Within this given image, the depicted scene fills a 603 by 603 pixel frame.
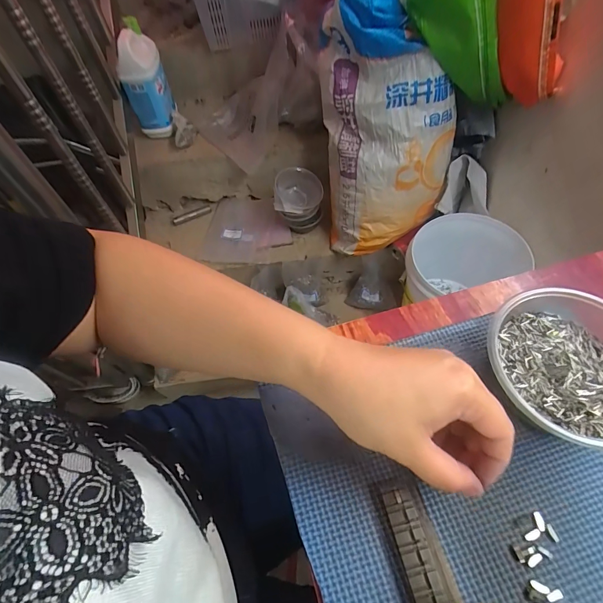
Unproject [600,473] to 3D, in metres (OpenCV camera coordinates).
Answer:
(0.209, 0.121, 0.249)

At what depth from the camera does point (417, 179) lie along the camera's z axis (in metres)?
0.828

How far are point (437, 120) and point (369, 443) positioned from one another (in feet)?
2.507

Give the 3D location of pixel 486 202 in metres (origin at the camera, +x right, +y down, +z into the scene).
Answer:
(0.489, -0.262, 0.945)

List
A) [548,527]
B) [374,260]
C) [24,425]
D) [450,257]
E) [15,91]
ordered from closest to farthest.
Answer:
1. [24,425]
2. [548,527]
3. [15,91]
4. [450,257]
5. [374,260]

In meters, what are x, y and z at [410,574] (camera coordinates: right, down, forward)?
(0.067, 0.167, 0.218)

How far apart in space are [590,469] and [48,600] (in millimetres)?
321

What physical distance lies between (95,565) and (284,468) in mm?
133

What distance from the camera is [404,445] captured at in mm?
197

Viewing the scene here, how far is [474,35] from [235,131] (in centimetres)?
71.4

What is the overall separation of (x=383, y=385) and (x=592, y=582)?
189 mm

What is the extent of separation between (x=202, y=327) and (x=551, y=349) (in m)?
0.264

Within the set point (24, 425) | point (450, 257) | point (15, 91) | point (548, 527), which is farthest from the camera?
point (450, 257)

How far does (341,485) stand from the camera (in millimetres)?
252

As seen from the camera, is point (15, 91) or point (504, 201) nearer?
point (15, 91)

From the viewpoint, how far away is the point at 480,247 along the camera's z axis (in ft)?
2.745

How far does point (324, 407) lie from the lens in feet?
0.692

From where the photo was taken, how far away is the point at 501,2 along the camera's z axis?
58.2 cm

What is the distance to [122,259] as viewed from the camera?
0.879 ft

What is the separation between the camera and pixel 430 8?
0.608m

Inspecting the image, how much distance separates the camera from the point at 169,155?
3.472ft

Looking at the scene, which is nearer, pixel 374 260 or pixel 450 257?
pixel 450 257
